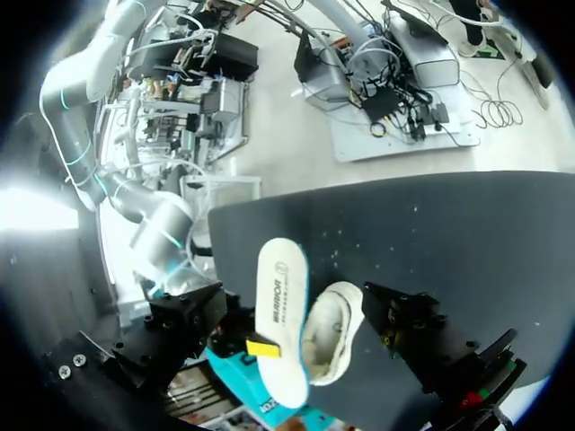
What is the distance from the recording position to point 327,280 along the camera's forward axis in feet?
1.058

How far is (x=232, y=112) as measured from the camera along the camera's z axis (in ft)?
5.055

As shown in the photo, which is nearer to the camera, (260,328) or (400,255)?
(260,328)

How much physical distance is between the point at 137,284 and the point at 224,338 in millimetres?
5112

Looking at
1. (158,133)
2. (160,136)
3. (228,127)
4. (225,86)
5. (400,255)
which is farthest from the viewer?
(160,136)

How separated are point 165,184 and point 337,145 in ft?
5.030

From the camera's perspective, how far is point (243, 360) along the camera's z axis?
1.230ft

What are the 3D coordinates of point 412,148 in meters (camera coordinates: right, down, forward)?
(0.546, -0.330, 0.697)

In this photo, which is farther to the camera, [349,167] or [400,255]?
[349,167]

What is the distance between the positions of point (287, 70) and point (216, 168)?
1461mm

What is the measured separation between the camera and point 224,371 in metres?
0.576

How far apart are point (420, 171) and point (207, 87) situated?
6.993ft

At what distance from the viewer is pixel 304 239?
1.154 feet

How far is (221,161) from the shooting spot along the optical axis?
6.810 ft

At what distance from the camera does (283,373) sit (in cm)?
18.0

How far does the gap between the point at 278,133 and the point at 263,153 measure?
9.22 inches

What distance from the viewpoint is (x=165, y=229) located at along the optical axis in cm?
29.4

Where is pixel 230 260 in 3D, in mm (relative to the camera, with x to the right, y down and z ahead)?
(-203, 130, 585)

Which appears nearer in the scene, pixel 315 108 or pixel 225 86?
pixel 315 108

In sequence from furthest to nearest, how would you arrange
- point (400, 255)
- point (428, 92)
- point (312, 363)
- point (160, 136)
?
1. point (160, 136)
2. point (428, 92)
3. point (312, 363)
4. point (400, 255)

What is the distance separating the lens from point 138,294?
3364 millimetres

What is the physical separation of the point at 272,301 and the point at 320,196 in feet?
0.629

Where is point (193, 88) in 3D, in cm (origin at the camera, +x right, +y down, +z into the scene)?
(-122.5, -163.4, 168.1)
